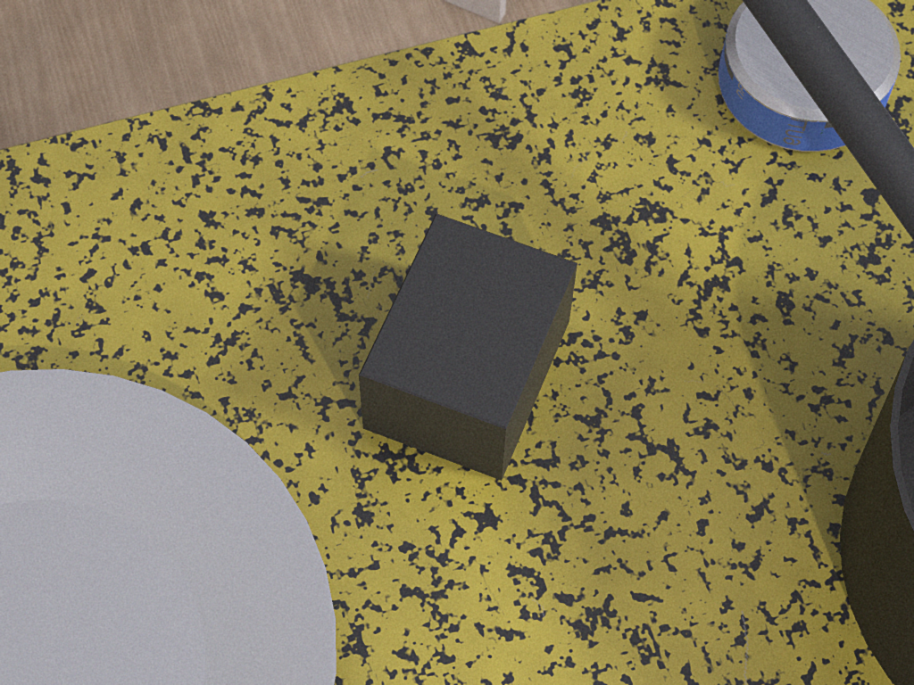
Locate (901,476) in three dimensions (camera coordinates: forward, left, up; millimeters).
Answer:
(703, -170, -51)

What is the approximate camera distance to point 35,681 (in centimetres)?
77.6

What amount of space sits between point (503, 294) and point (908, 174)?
7.01 inches

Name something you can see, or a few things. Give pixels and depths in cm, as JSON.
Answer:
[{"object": "box", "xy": [467, 345], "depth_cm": 79.1}]

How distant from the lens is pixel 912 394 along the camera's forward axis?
2.693 feet

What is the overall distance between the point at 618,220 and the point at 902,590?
246mm

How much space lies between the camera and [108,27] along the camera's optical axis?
1893 millimetres

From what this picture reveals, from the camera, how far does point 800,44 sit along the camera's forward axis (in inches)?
30.34

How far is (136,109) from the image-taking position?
1.847 meters

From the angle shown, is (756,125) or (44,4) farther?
(44,4)

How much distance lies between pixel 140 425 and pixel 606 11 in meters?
0.326

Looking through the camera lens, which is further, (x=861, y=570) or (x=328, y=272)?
(x=328, y=272)

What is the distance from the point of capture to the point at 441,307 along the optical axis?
800 mm

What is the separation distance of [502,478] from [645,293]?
11.8 centimetres

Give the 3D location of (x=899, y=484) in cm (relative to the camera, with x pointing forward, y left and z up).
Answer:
(70.1, -16.9, -5.4)

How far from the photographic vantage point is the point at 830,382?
33.42 inches

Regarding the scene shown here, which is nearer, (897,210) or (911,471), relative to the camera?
(897,210)

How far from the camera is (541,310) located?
0.799 m
